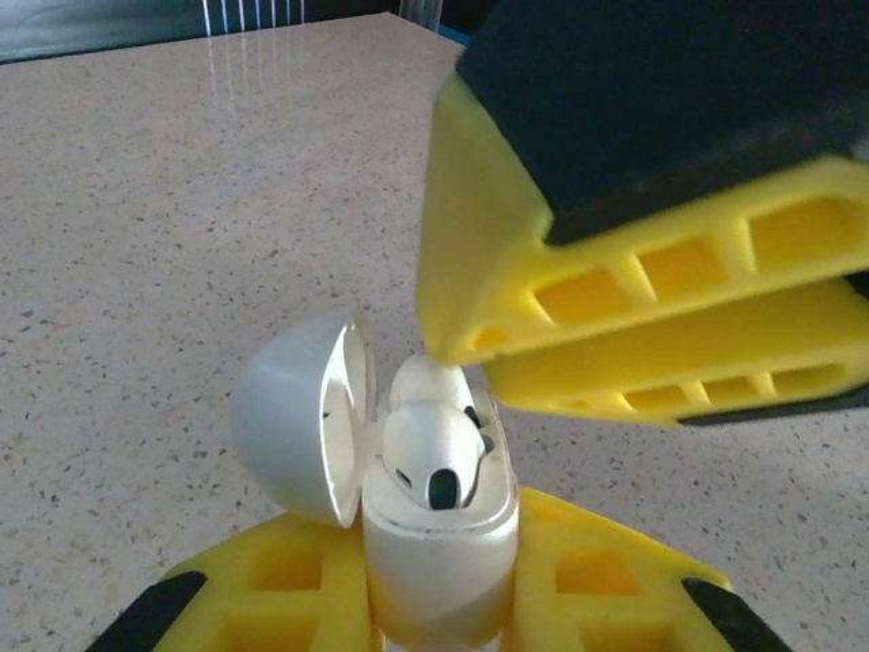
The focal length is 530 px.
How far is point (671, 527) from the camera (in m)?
0.202
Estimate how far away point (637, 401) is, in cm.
9.2
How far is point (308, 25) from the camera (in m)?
0.547
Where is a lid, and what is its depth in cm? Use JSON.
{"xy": [303, 397], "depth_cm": 6.2}
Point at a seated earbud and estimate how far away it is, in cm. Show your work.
Position in the image: (432, 444)
Opposite edges: (383, 455), (484, 455)
Size in pixels = 484 − 383 = 101 px
True size ≈ 1.3 cm
Depth = focal length × true size / size in pixels = 530 × 1.3 / 101 = 6.8 cm
